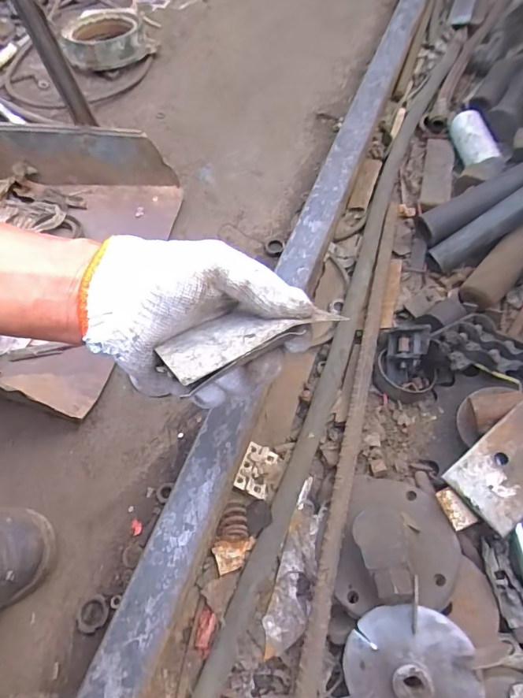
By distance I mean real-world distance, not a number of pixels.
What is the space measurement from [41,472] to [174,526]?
199 mm

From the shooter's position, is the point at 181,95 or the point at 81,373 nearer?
the point at 81,373

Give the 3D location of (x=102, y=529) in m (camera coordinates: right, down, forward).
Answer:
(-0.148, 0.168, 0.434)

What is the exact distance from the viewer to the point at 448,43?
743mm

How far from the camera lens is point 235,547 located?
1.288 feet

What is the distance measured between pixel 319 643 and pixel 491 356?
288mm

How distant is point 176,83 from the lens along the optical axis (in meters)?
0.802

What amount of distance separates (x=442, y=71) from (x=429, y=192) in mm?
259

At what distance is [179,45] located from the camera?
2.686 feet

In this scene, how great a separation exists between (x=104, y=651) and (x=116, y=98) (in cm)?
78.3

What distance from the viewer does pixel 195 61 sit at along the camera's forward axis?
806mm

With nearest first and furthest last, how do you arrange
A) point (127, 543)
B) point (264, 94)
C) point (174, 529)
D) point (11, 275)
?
point (11, 275) < point (174, 529) < point (127, 543) < point (264, 94)

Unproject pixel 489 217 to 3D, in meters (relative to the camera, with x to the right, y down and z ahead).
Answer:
(0.251, -0.144, 0.511)

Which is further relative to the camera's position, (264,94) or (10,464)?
(264,94)

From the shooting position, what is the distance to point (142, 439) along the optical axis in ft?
1.562

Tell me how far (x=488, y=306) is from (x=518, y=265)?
5.6cm

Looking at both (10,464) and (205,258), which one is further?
(10,464)

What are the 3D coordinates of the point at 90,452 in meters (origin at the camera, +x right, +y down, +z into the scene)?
(-0.172, 0.105, 0.469)

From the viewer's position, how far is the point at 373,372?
0.467m

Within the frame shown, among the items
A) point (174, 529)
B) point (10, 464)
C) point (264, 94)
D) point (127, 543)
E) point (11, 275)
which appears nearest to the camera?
point (11, 275)

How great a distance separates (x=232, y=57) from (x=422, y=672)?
911mm

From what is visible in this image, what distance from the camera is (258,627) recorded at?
1.227 feet

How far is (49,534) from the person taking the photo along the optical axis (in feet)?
1.321
